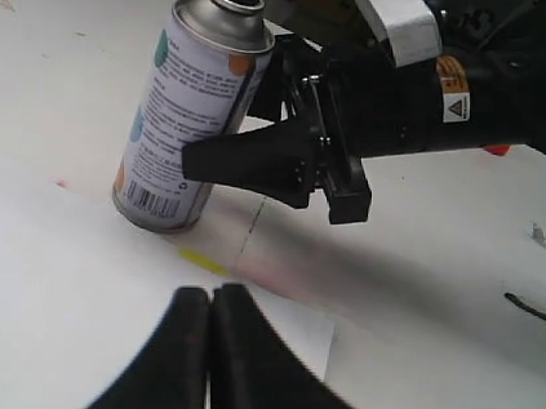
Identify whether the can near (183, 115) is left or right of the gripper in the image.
left
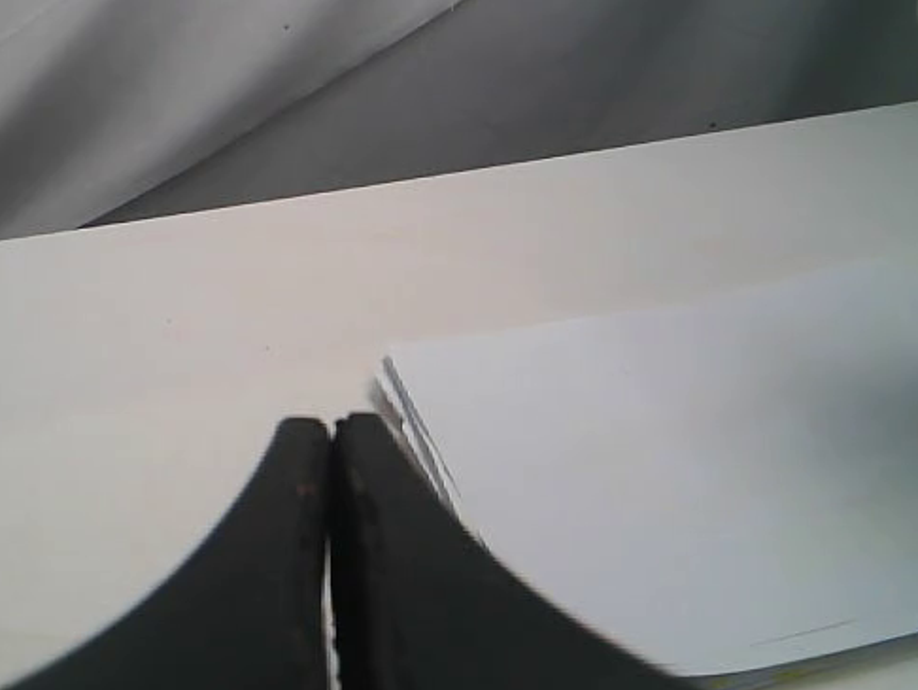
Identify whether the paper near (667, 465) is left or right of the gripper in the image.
right
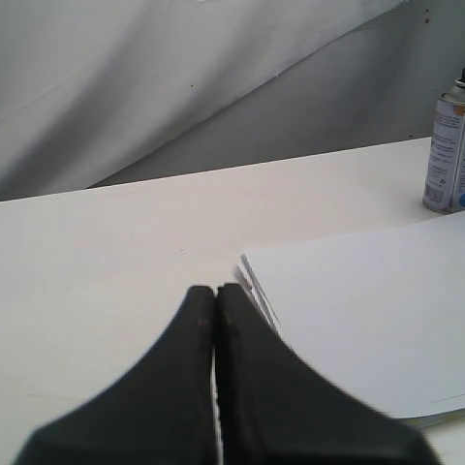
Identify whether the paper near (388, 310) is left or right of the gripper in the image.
right
